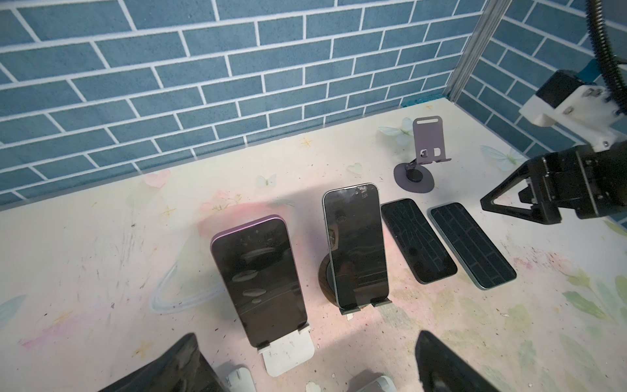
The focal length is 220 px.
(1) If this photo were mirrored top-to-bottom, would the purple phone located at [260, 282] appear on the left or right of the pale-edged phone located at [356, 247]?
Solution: left
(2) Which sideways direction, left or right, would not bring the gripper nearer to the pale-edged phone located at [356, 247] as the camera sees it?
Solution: left
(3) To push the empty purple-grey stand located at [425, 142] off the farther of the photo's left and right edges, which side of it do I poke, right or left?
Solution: right
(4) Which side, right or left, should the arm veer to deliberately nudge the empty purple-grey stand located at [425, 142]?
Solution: right
